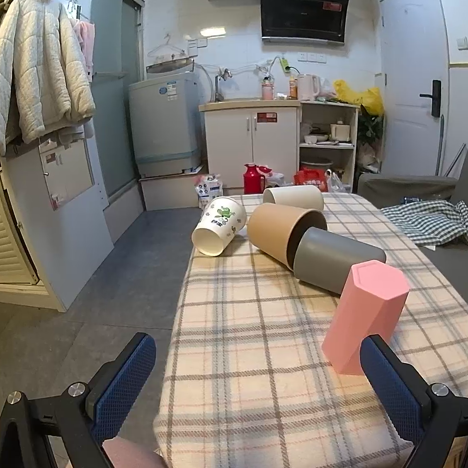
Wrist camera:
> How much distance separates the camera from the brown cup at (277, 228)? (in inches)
12.8 in
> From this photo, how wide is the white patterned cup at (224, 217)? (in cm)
6.2 cm
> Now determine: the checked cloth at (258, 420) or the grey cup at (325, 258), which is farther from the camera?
the grey cup
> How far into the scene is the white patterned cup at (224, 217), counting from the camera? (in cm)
38.1 cm
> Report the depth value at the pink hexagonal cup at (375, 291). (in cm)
17.5 cm
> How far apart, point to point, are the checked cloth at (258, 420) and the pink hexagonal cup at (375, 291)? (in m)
0.140 m
